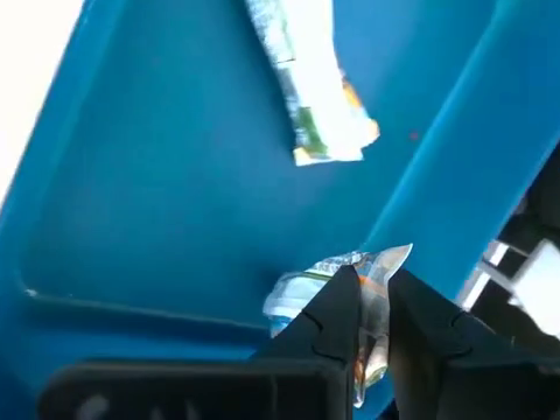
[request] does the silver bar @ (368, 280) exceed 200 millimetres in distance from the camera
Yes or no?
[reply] no
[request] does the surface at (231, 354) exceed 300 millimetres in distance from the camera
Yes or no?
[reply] no
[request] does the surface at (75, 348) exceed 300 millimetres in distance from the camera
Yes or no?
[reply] no
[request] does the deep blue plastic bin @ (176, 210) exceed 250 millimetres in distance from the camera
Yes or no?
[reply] no
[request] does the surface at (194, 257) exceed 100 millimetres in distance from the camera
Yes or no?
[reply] yes
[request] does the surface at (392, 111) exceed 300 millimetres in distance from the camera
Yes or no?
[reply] no
